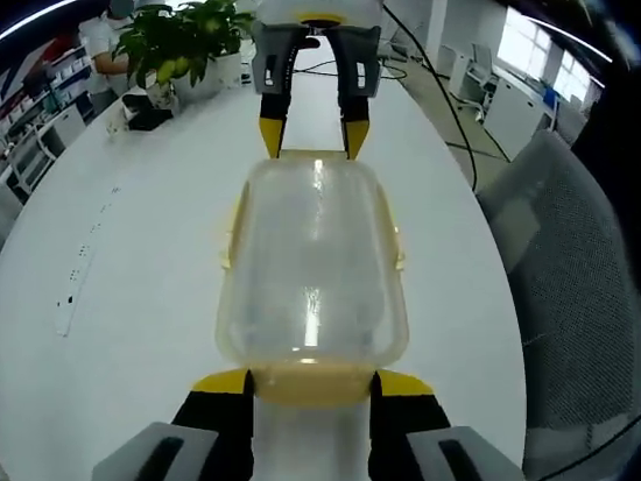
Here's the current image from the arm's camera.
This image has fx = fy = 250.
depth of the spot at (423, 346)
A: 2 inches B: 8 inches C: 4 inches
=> B
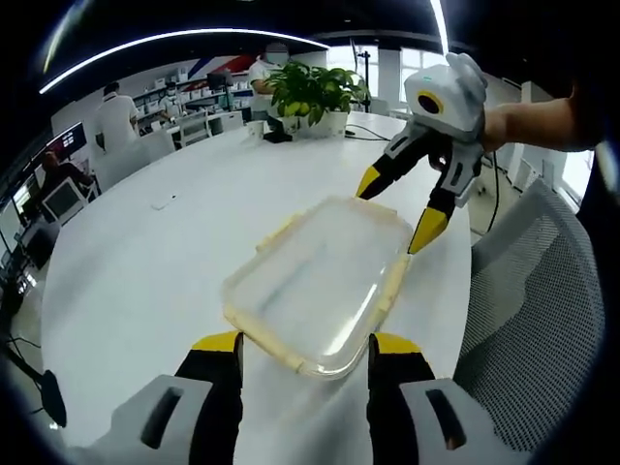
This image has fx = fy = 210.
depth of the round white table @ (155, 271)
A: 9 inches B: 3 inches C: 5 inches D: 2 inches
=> A
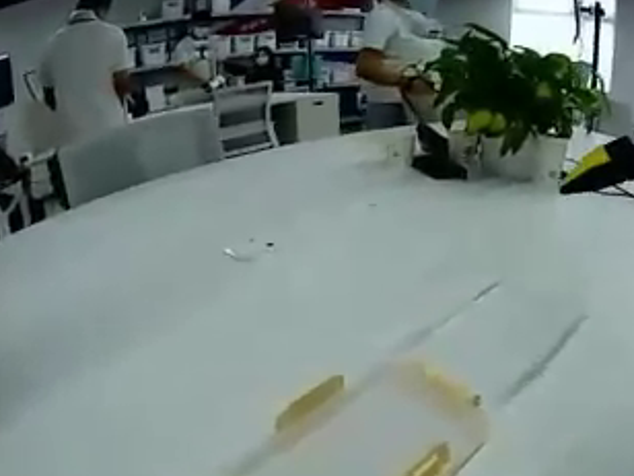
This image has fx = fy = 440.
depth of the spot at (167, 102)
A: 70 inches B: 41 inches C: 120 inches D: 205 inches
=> D
